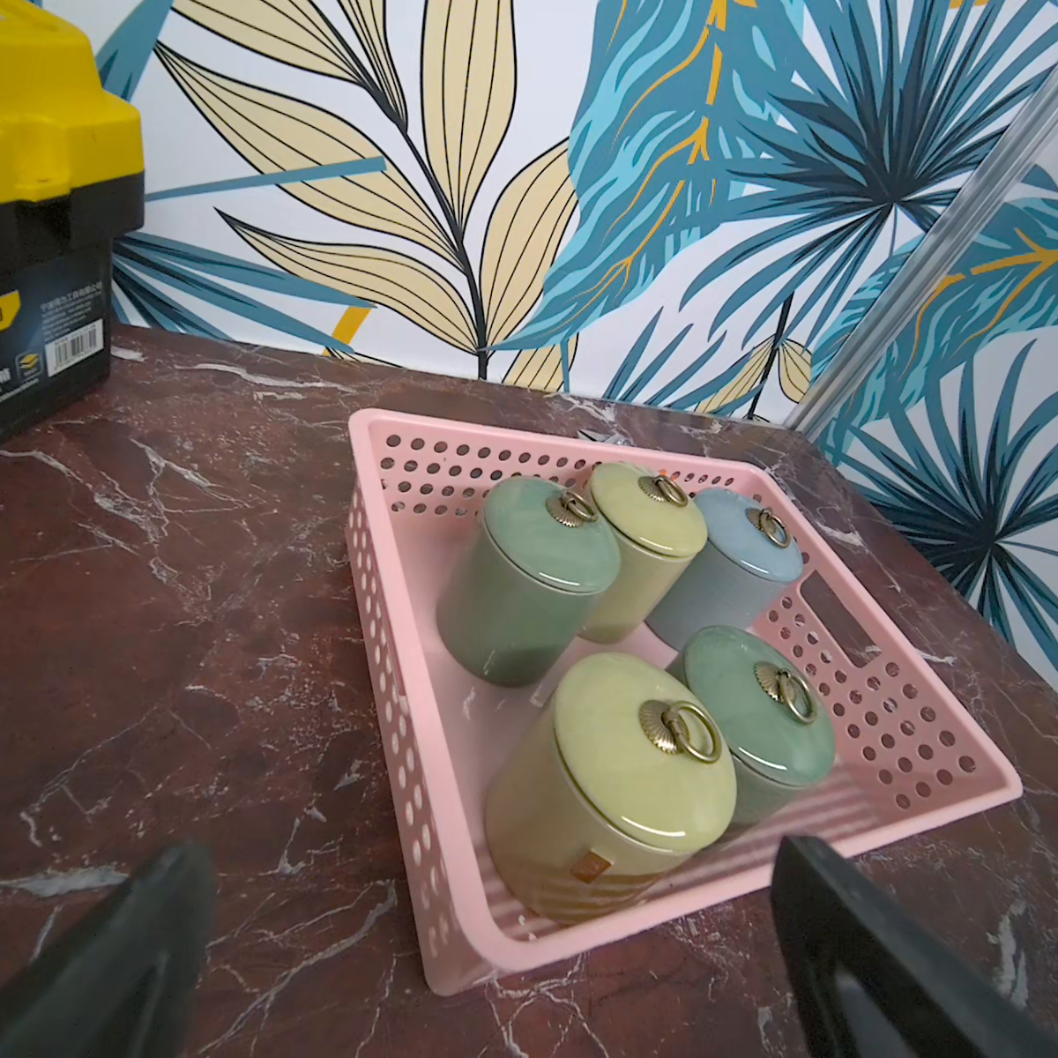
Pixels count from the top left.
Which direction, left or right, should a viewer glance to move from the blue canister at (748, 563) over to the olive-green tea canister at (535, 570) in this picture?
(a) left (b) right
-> (a) left
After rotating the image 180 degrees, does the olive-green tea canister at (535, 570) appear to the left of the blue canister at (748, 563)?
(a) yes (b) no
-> (b) no
